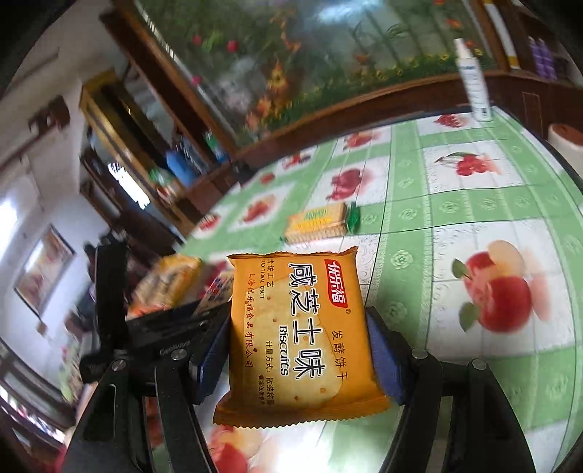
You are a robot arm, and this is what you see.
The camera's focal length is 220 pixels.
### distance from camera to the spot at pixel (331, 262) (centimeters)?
12.4 cm

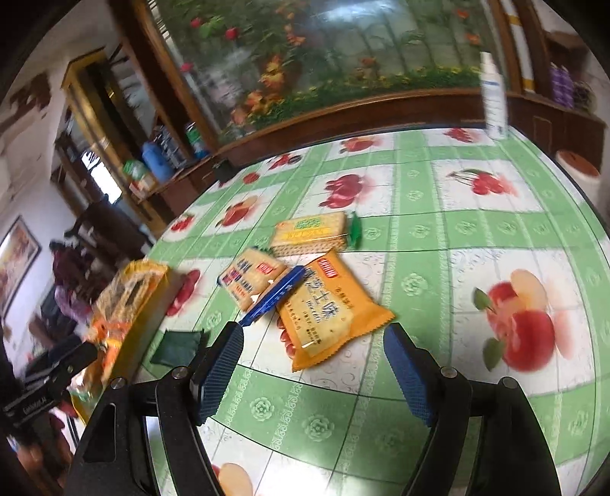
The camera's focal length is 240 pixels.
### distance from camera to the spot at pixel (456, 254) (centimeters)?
18.5 cm

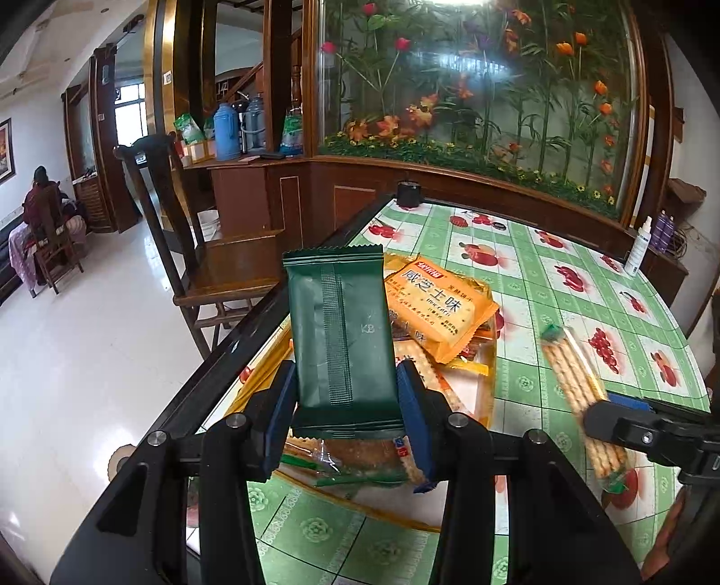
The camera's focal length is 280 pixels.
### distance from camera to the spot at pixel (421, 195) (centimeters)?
64.9 cm

